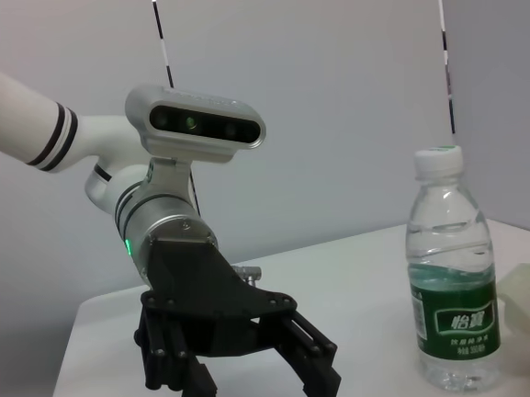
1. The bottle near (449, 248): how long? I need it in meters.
0.177 m
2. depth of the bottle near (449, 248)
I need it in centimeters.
38.8 cm
